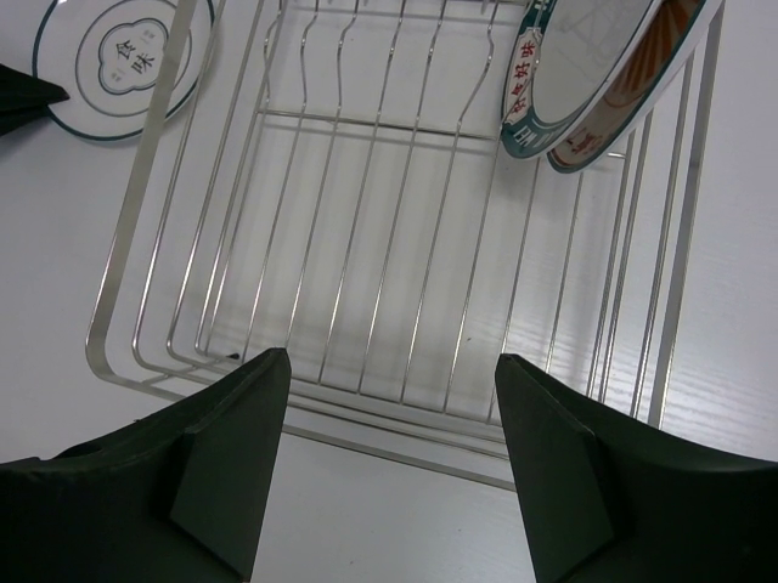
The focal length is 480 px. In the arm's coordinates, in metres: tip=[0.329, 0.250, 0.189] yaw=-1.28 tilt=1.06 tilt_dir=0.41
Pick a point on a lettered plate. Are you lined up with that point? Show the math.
Lettered plate: pixel (682, 21)
Spot straight below the gripper: (449, 380)
Error right in the picture ≈ 0.110 m
Error up in the picture ≈ 0.132 m
Picture right, in the arm's axes = (cos(yaw), sin(yaw)) = (cos(-1.28), sin(-1.28)) = (0.287, -0.958)
Picture up, in the arm's axes = (-sin(yaw), cos(yaw)) = (0.958, 0.287)
Move = error right * picture right + error up * picture up = 0.110 * (0.287, -0.958) + 0.132 * (0.958, 0.287) = (0.158, -0.067) m
Target = tip + move = (0.329, 0.250) + (0.158, -0.067) = (0.487, 0.183) m
Distance to move = sqrt(0.158^2 + (-0.067)^2) = 0.172 m
Lined up (within 0.02 m)? 0.172 >= 0.02, so no
